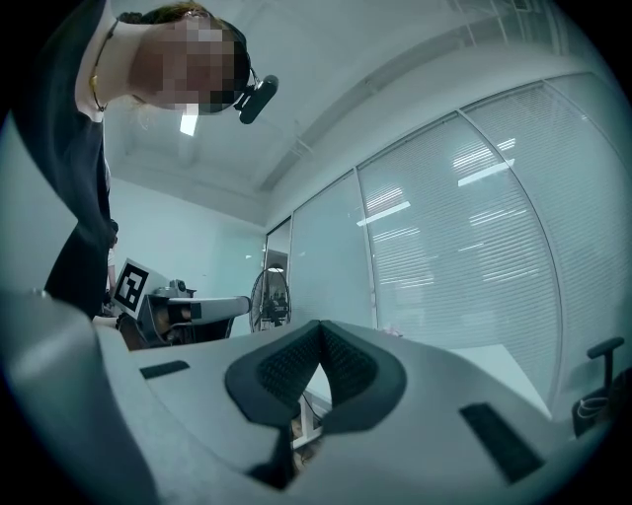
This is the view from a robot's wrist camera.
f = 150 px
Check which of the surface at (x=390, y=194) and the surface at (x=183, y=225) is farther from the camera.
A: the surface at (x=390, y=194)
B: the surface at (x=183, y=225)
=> B
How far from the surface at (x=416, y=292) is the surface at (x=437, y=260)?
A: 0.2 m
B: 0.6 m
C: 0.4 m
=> A
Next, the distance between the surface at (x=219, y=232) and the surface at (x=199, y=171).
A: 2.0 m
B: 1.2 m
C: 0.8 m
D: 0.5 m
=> B
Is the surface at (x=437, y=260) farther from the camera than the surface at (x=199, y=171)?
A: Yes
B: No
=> B
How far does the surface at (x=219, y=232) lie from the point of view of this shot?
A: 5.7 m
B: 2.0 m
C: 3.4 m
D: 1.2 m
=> B
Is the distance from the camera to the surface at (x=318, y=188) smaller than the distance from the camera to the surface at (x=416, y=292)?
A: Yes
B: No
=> B
